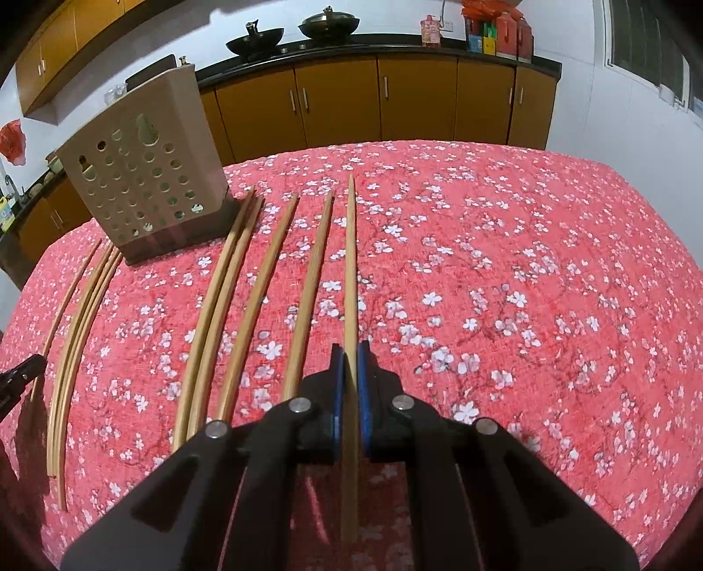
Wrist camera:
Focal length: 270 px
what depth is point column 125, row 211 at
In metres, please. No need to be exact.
About 0.16 metres
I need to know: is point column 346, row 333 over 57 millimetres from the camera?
Yep
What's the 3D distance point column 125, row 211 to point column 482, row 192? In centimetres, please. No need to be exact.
About 32 centimetres
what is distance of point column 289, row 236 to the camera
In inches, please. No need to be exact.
About 8 inches
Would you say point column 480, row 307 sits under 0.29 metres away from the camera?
Yep
